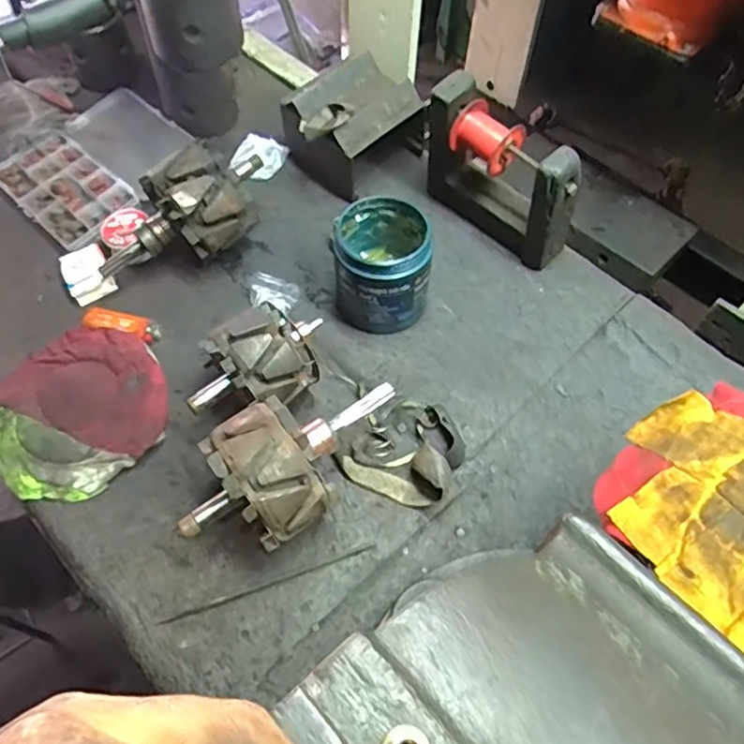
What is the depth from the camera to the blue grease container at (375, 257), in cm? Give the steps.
Edges: (381, 197), (381, 334)
Physical span across the line of sight ≈ 13.3 cm
Apparent span = 334 - 197 = 137 px
Focal length ≈ 640 px
Depth = focal length * physical span / apparent span = 640 * 13.3 / 137 = 62.1 cm
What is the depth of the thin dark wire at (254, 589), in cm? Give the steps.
Edges: (157, 624), (376, 544)
Physical span across the line of sight ≈ 18.4 cm
Apparent span = sqrt((376 - 157)^2 + (624 - 544)^2) = 233 px
Depth = focal length * physical span / apparent span = 640 * 18.4 / 233 = 50.5 cm
